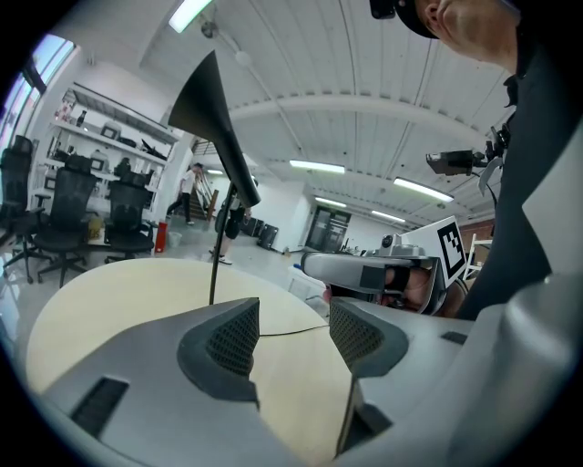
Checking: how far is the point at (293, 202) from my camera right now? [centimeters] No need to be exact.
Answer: 482 cm
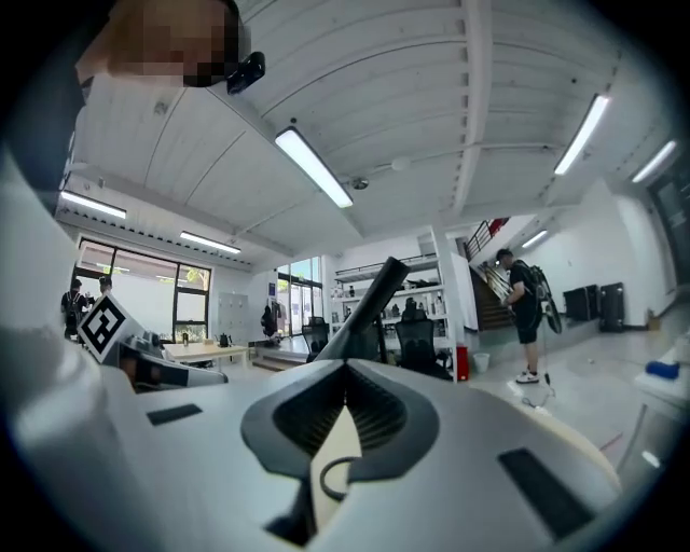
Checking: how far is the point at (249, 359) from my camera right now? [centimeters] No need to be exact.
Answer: 374 cm
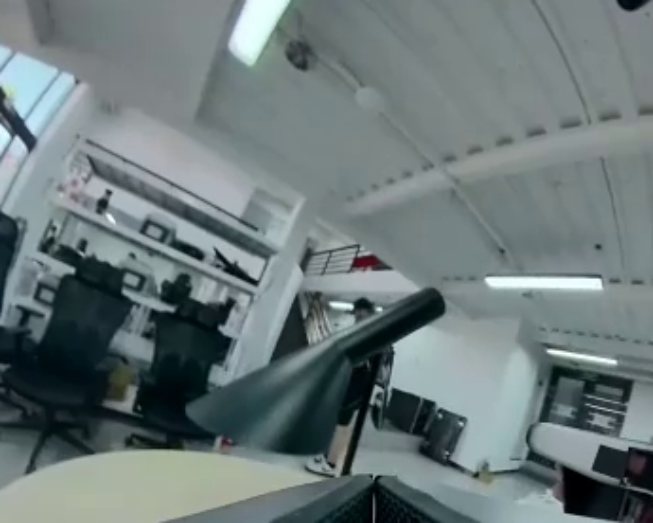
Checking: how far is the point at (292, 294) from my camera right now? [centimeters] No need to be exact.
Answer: 504 cm
